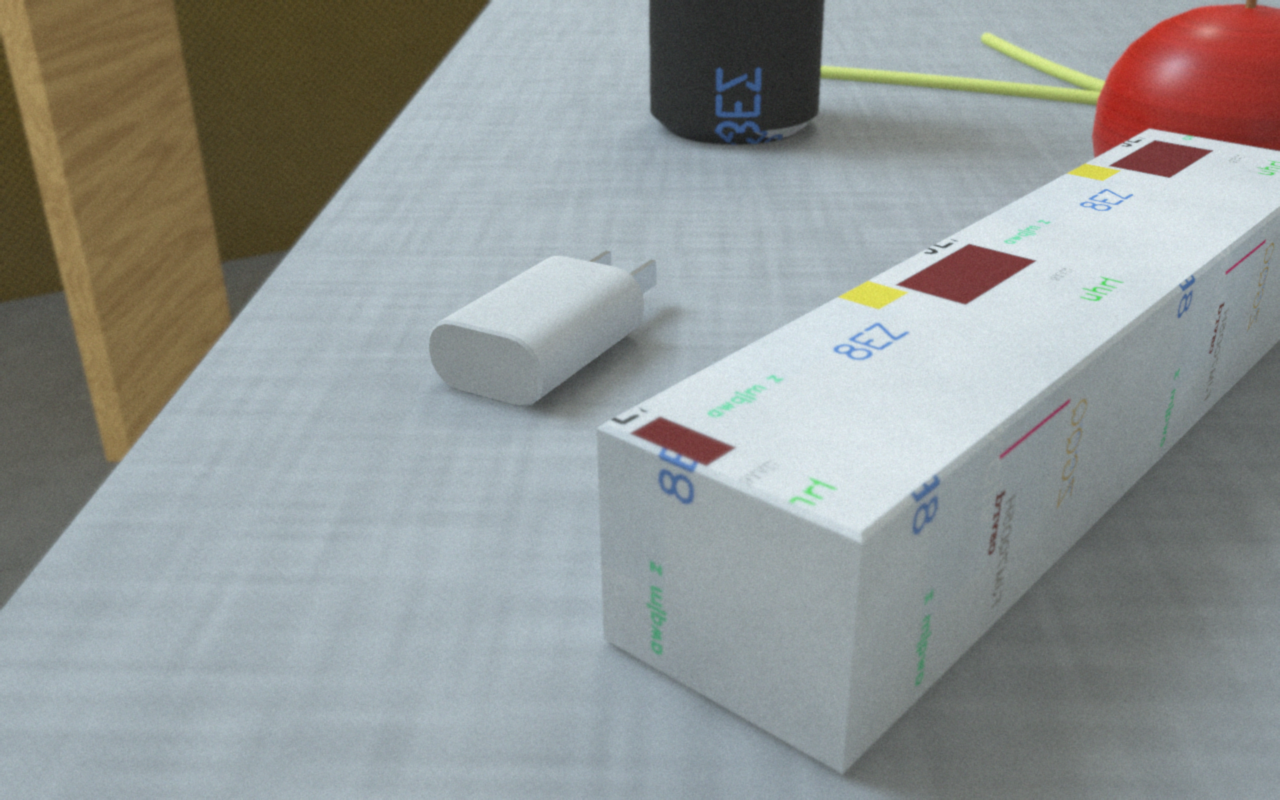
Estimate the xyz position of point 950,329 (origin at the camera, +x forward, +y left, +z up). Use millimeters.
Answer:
(198, -49, 11)

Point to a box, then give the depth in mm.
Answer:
[932,439], 167 mm

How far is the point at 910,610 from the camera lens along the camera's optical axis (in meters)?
0.165

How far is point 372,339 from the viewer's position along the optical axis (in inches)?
11.40

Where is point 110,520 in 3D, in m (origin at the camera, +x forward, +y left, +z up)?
(0.223, 0.095, -0.022)

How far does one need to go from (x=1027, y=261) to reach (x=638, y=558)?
0.316 feet

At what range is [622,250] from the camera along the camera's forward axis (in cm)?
33.8

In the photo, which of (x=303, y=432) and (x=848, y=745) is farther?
(x=303, y=432)

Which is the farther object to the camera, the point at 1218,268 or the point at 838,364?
the point at 1218,268

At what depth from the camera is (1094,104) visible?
0.463 metres

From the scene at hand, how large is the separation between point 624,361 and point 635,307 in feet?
0.042

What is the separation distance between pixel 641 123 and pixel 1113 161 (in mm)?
209

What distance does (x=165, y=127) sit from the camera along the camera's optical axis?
2.038 m

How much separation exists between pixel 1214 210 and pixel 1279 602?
0.283 ft

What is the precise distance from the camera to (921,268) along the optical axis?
8.72 inches

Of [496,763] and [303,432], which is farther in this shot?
[303,432]

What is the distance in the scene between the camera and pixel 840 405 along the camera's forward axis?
0.176m

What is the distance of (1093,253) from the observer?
0.227m
